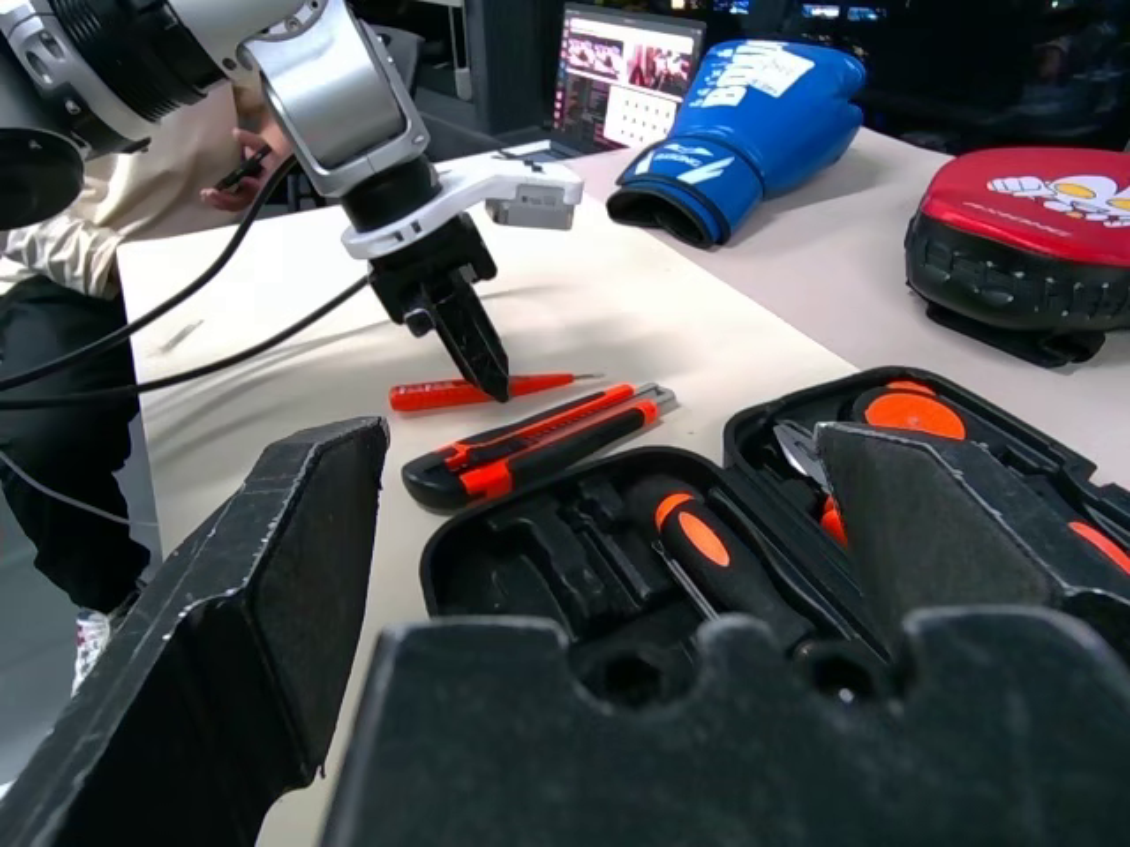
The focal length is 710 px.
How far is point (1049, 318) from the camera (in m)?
0.399
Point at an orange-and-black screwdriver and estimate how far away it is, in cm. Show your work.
Position in the image: (728, 572)
Edge pixels: (698, 585), (742, 541)
Size in the image = √((742 − 698)² + (585 − 541)²) = 62 px
True size ≈ 2.5 cm
Depth = focal length × true size ÷ size in the image = 710 × 2.5 ÷ 62 = 28.6 cm
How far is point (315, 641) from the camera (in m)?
0.070
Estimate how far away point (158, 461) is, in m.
0.358
